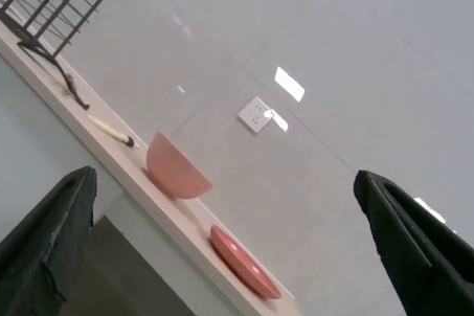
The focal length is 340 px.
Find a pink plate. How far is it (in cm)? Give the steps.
Pixel: (242, 265)
Endpoints: (210, 230), (274, 298)
Apparent size = √((274 - 210)² + (298 - 230)²) = 93 px
Real size ≈ 15.0 cm
Depth = focal length · real size / apparent size = 340 · 15.0 / 93 = 54.8 cm
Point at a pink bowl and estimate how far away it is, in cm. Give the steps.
Pixel: (177, 177)
Endpoints: (149, 149), (196, 196)
Apparent size = √((196 - 149)² + (196 - 149)²) = 66 px
Real size ≈ 12.0 cm
Depth = focal length · real size / apparent size = 340 · 12.0 / 66 = 61.8 cm
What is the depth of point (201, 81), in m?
1.108
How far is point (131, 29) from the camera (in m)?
1.158
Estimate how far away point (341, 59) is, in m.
1.056
